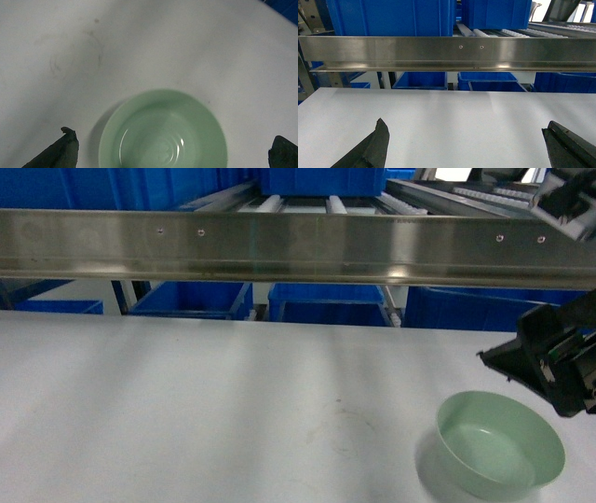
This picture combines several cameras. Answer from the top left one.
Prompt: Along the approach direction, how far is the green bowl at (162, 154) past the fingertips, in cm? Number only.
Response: 10.6

